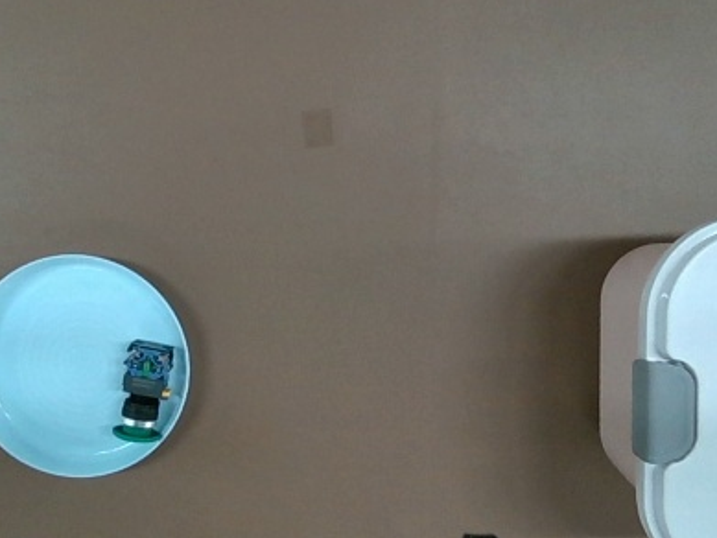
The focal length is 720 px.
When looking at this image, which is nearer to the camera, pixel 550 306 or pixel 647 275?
pixel 647 275

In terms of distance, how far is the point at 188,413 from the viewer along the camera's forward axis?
1.931 ft

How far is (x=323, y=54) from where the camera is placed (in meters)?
0.57

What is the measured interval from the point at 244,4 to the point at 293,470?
1.260 feet

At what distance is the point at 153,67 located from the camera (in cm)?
56.1

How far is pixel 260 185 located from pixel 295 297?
0.315 feet

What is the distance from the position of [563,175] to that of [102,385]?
0.42 m

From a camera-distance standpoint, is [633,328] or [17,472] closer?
[633,328]

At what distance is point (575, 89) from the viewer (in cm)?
58.9

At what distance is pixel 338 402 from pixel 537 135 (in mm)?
272

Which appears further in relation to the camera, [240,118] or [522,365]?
[522,365]

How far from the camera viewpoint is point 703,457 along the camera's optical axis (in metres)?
0.46

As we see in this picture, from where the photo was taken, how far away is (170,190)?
22.48 inches

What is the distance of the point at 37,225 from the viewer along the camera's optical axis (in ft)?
1.85

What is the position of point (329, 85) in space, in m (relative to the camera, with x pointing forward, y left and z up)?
(0.573, 0.025, 0.146)

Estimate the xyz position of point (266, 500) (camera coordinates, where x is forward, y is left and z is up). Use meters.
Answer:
(0.600, 0.079, -0.197)

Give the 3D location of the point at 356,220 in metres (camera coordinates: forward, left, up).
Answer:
(0.585, 0.003, 0.040)

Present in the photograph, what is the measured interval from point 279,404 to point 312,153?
0.686 feet

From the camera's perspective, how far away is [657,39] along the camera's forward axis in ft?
1.94

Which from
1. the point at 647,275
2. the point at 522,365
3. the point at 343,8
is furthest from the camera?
the point at 522,365

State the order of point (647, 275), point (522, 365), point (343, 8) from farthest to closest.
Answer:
1. point (522, 365)
2. point (343, 8)
3. point (647, 275)

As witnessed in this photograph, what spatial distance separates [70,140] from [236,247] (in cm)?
15.9

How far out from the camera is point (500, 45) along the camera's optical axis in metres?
0.58
